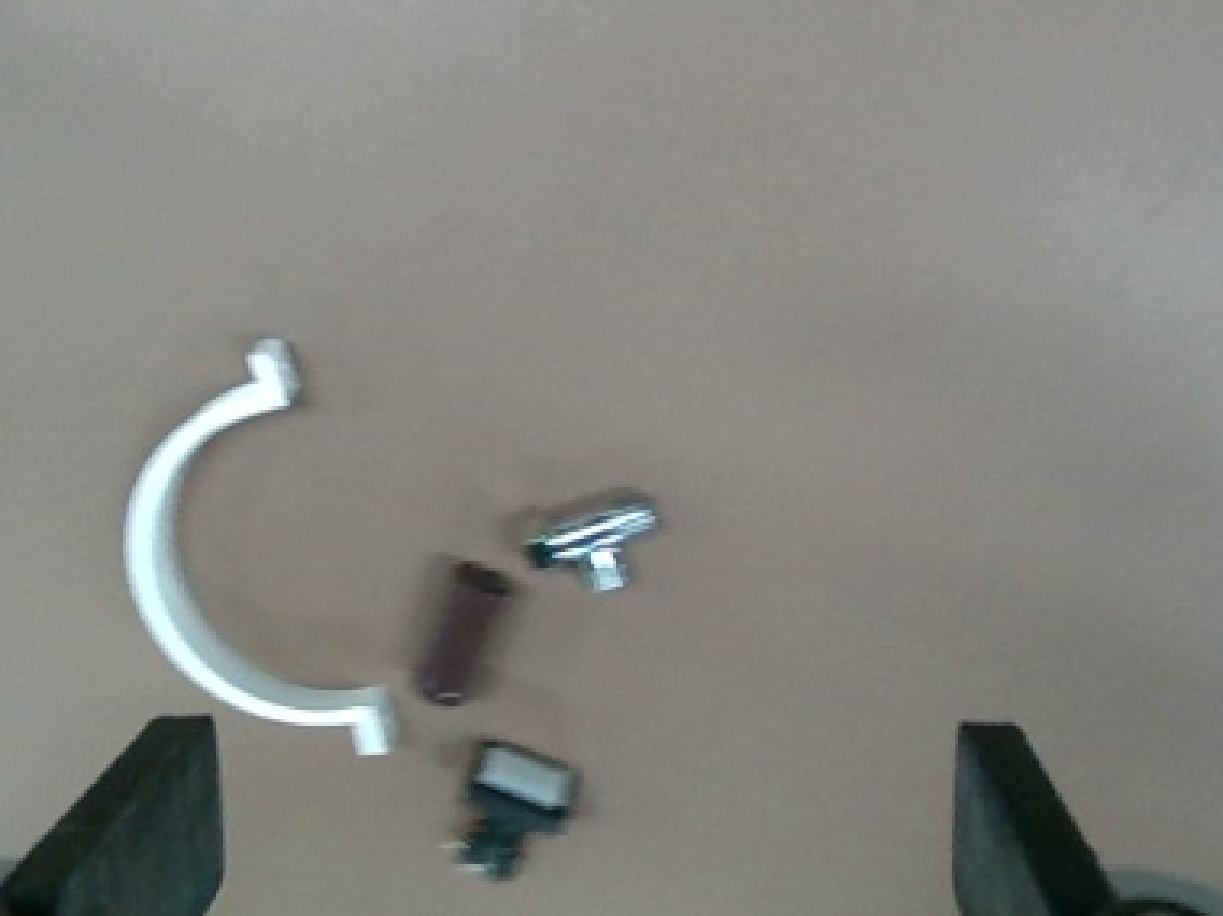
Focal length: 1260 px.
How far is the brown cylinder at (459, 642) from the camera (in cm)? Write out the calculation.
Actual size ≈ 6.8 cm
Endpoints: (440, 705), (485, 564)
Size in the image = √((485 − 440)² + (705 − 564)²) = 148 px
Distance from the camera = focal length × actual size ÷ size in the image = 1260 × 6.8 ÷ 148 = 57.9 cm
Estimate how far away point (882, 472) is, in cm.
57.9
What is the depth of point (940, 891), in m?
0.617
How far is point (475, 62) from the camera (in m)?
0.548
